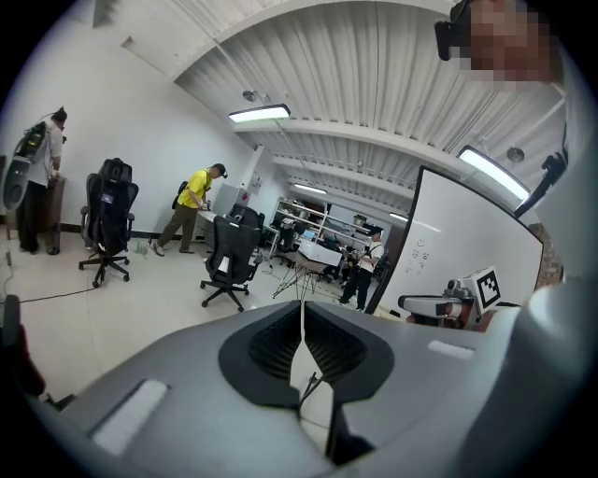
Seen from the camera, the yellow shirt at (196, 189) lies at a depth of 1.76 metres.
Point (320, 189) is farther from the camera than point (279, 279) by 1.54 metres.
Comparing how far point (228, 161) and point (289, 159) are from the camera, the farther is point (289, 159).
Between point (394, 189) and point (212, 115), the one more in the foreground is point (212, 115).
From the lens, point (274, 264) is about 3.52 metres away.
